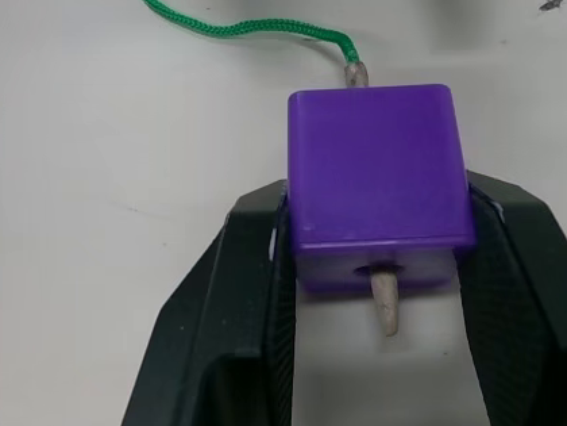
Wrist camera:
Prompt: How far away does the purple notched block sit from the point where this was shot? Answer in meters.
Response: 0.085m, roughly.

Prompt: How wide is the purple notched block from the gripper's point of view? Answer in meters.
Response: 0.028m

